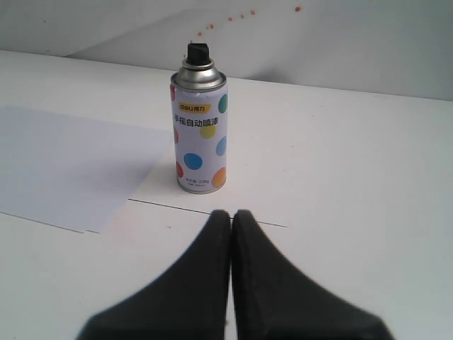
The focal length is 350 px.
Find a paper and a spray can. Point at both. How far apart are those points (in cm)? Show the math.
Paper: pixel (67, 166), depth ~ 45.0 cm
Spray can: pixel (199, 130), depth ~ 36.4 cm
Difference in the image plane ~ 17.9 cm
Depth difference = 45.0 - 36.4 = 8.6 cm
Straight-line distance = sqrt(difference in the image plane**2 + depth difference**2) = sqrt(17.9**2 + 8.6**2) = 19.9 cm
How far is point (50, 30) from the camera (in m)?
0.763
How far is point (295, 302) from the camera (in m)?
0.068
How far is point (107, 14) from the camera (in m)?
0.703
